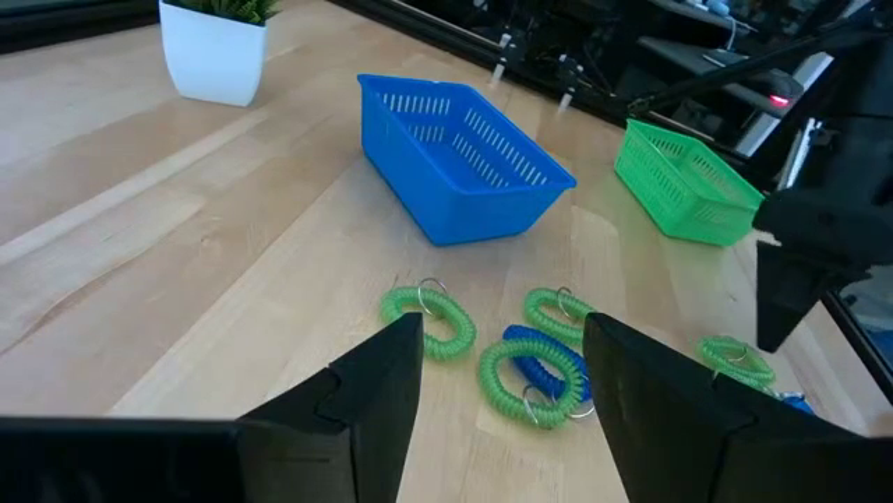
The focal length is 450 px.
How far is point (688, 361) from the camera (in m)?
0.076
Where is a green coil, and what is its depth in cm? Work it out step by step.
Pixel: (550, 412)
Opposite edges: (479, 364), (579, 396)
Size in the image = √((579 - 479)² + (396 - 364)²) = 105 px
Physical size ≈ 5.9 cm
Depth = focal length × physical size / size in the image = 450 × 5.9 / 105 = 25.3 cm
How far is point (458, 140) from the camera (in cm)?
43.4
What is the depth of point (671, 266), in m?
0.423
